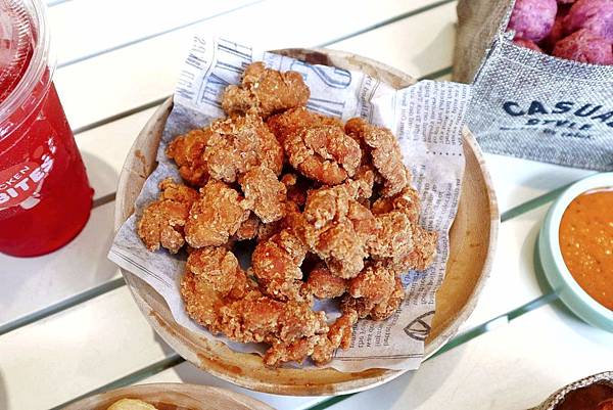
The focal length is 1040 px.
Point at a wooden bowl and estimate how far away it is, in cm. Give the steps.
Pixel: (327, 380)
Edges: (131, 288), (496, 233)
Span in the image = √((496 − 131)² + (288 − 233)²) = 369 px
True span ≈ 22.4 cm
Distance = focal length × true span ÷ span in the image = 1040 × 22.4 ÷ 369 = 63.1 cm
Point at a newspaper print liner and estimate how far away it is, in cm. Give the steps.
Pixel: (345, 101)
Edges: (164, 129), (446, 227)
Span in the image = √((446 − 164)² + (227 − 129)²) = 299 px
True span ≈ 19.5 cm
Distance = focal length × true span ÷ span in the image = 1040 × 19.5 ÷ 299 = 67.8 cm
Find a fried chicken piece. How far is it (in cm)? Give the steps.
Pixel: (274, 326)
Edges: (220, 313), (320, 336)
Span in the image = √((320 − 220)² + (336 − 313)²) = 103 px
True span ≈ 6.0 cm
Distance = focal length × true span ÷ span in the image = 1040 × 6.0 ÷ 103 = 60.6 cm
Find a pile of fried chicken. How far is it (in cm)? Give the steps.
Pixel: (289, 220)
Edges: (222, 97), (357, 320)
Span in the image = √((357 − 222)² + (320 − 97)²) = 261 px
True span ≈ 15.7 cm
Distance = focal length × true span ÷ span in the image = 1040 × 15.7 ÷ 261 = 62.6 cm
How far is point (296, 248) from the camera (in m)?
0.614
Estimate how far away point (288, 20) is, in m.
0.817
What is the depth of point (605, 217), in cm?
70.0
